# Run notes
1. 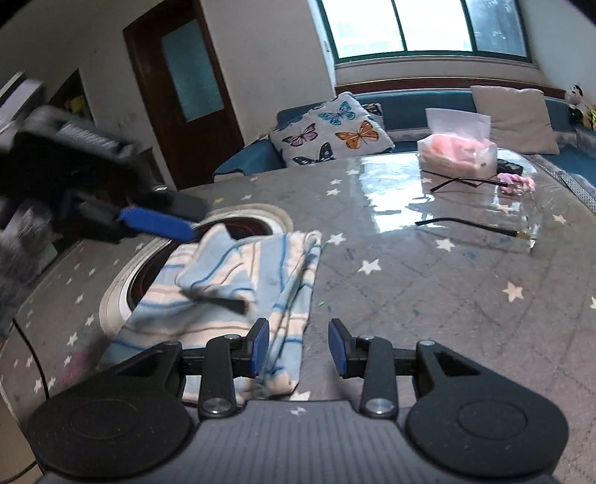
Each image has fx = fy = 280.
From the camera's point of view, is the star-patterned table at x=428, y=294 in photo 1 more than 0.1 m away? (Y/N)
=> Y
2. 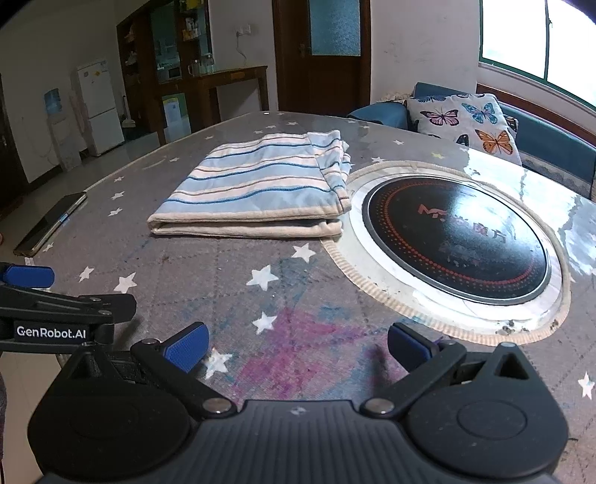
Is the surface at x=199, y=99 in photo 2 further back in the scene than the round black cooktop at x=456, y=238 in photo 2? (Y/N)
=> Y
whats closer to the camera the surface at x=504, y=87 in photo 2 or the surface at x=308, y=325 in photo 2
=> the surface at x=308, y=325 in photo 2
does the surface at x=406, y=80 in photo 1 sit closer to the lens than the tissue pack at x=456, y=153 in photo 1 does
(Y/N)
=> N
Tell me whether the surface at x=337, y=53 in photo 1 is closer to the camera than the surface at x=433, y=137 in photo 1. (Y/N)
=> N
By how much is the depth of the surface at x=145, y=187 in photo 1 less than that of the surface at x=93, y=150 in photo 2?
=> 2.9 m
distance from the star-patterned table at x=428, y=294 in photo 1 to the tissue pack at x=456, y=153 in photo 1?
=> 0.3 m
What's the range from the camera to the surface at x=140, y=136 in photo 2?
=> 3.5 m
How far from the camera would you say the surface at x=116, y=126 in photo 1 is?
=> 2.2 m
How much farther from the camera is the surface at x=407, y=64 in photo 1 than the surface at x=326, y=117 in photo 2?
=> 1.2 m
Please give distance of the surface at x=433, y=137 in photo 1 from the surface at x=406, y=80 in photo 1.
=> 1.8 m
